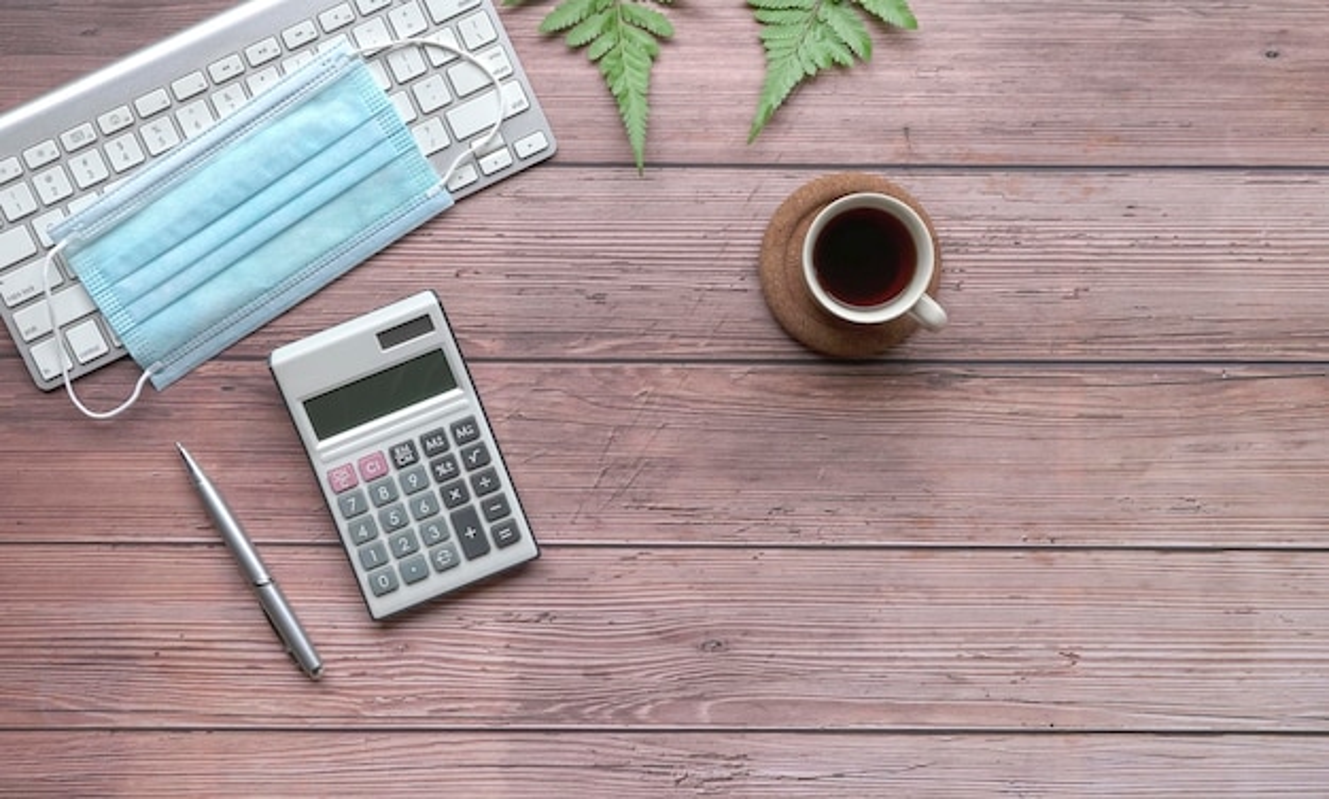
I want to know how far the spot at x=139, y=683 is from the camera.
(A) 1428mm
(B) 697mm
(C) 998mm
(C)
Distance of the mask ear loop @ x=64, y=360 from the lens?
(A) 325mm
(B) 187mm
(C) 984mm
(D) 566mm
(C)
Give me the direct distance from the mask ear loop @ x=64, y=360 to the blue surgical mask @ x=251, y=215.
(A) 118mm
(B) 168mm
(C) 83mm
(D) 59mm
(A)
